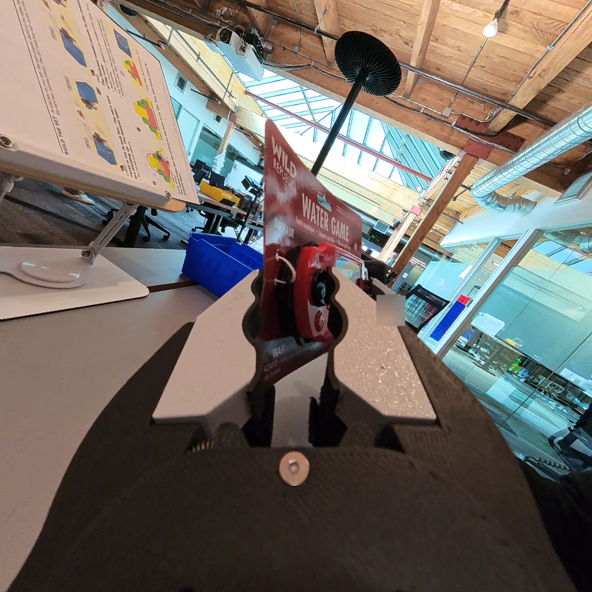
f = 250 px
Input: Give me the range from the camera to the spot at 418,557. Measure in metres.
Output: ~0.039 metres
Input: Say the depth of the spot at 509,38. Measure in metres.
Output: ~2.463 metres
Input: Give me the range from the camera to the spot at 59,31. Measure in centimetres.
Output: ~31.2 centimetres
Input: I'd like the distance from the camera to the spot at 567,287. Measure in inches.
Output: ~99.9 inches
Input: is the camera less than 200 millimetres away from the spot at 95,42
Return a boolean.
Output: false
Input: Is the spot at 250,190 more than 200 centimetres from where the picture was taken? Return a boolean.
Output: true
